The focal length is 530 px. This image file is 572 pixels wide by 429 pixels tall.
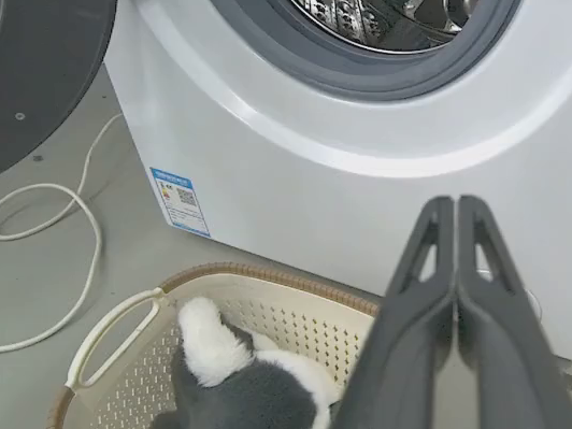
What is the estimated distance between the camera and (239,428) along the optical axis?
0.504 m

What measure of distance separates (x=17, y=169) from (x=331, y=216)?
68.6 centimetres

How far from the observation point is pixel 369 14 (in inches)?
30.62

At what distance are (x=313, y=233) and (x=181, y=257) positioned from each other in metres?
0.245

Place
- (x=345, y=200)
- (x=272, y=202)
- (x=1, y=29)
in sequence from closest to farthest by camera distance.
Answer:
(x=1, y=29) → (x=345, y=200) → (x=272, y=202)

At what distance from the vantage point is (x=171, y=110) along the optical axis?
2.184 feet

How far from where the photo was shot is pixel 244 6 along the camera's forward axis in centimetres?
54.2

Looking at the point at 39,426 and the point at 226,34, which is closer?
the point at 226,34

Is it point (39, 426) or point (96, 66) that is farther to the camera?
point (39, 426)

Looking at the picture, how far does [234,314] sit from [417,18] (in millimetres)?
530

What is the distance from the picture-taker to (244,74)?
59.0 centimetres

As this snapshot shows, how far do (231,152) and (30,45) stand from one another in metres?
0.213

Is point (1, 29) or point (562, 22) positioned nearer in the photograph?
point (562, 22)

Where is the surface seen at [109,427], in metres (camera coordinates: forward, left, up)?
(0.569, 0.159, -0.199)

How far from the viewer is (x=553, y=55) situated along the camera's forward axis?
376mm

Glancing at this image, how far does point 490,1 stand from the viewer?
0.379m

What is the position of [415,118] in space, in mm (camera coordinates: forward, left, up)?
(494, -121, 92)

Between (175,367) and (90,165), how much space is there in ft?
1.837

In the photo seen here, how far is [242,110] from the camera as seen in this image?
611mm

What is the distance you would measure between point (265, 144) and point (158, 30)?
158 mm

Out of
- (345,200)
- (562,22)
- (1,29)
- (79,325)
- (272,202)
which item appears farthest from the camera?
(79,325)

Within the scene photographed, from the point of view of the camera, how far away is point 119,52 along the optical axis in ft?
2.135

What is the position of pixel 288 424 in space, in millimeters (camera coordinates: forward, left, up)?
(493, -4, -184)
